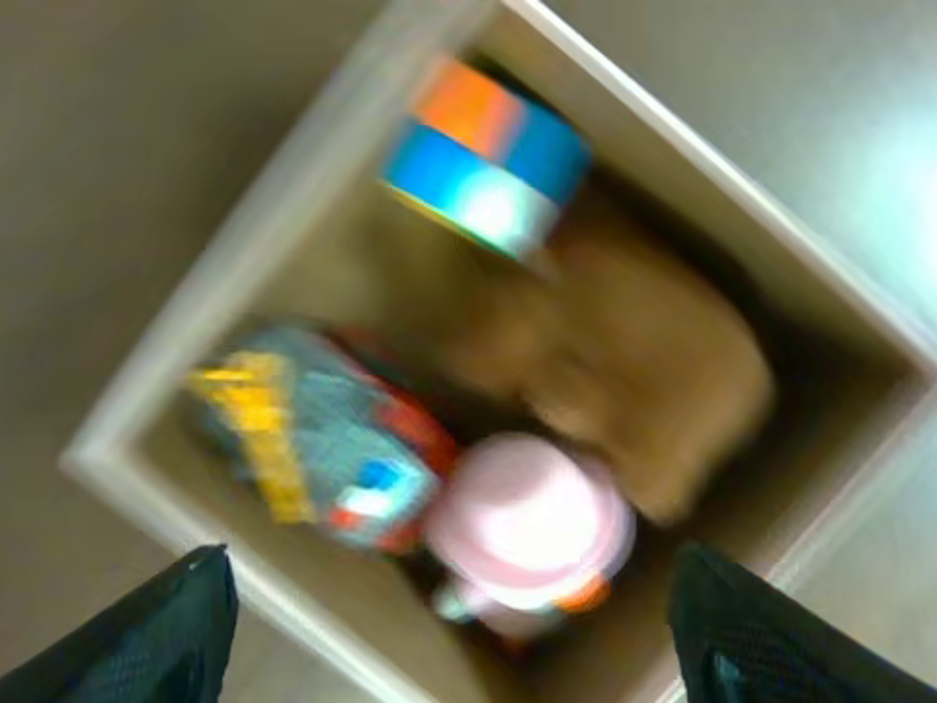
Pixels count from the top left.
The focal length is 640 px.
Moving forward 300 mm along where it's aimed, does the hand stay short of the container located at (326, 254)? Answer in JSON.
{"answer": false}
Compute the distance between the fingertips and the stuffed animal located at (608, 340). Measure in mm. Answer in JSON.
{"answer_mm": 133}
Left of the end effector or right of it, where's the container? Answer in JSON.
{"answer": "left"}
